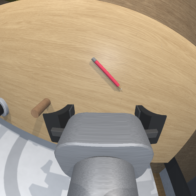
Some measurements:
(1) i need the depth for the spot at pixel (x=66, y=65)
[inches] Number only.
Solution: 11.5
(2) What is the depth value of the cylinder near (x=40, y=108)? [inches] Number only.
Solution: 11.2
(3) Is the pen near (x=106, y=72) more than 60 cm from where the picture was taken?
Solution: no
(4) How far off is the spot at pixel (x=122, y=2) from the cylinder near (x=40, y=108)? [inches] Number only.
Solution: 45.0
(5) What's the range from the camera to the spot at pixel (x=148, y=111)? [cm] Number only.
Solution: 12.3
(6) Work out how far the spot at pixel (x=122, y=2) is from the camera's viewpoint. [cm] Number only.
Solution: 75.8
